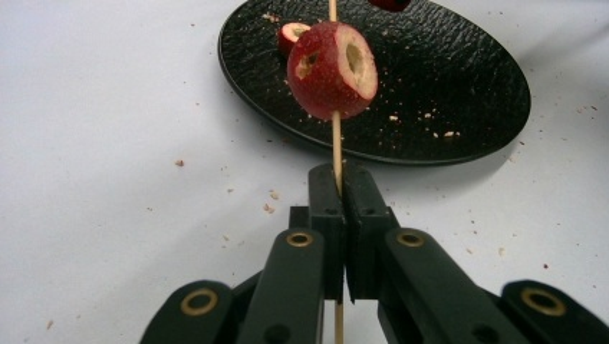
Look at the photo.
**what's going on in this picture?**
a dark gripper is holding a thin wooden skewer with a red hollowed-out fruit on it, in front of a black plate on a white surface scattered with crumbs.

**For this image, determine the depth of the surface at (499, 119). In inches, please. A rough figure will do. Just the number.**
7

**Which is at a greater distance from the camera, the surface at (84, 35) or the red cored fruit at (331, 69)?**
surface at (84, 35)

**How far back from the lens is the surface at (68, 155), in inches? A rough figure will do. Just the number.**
6

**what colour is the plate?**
black

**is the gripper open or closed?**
closed on a thin stick

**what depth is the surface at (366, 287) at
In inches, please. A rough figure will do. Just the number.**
3

